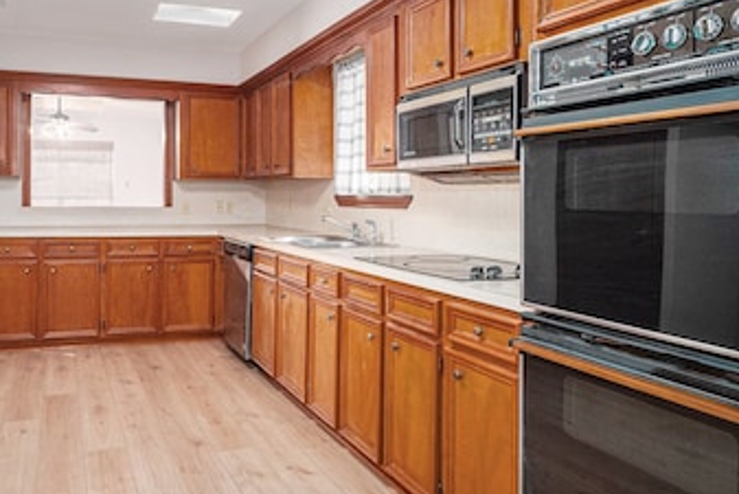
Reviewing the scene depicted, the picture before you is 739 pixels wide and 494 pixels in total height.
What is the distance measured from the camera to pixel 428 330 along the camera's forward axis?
8.09ft

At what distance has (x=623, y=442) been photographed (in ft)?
5.60

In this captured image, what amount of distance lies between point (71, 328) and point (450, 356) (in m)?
3.55

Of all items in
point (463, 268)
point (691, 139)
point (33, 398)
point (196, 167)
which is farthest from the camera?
point (196, 167)

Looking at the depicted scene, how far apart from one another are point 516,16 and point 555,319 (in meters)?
1.14

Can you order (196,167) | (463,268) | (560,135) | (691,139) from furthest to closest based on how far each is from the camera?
(196,167), (463,268), (560,135), (691,139)

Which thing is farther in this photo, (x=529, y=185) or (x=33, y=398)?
(x=33, y=398)

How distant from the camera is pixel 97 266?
4.81 meters

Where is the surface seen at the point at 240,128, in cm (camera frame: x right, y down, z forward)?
(-119, -108, 565)

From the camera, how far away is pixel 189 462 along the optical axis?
2.93 meters

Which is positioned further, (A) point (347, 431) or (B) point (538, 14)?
(A) point (347, 431)

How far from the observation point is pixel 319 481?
2843 mm

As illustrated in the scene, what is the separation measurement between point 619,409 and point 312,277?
6.39ft

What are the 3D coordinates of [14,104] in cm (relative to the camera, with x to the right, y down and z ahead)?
(-292, -116, 479)

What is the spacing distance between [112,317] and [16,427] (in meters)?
1.78

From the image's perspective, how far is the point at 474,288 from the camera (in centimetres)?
226

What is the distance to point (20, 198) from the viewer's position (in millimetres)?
5079

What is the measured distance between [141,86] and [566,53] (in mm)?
4390

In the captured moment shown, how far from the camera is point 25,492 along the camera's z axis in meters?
2.53

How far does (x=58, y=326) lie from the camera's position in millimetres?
4729

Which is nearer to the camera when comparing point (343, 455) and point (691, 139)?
point (691, 139)

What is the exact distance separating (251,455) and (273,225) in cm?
306

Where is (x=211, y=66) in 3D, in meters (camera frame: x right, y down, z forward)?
(-1.45, -1.65, 5.57)
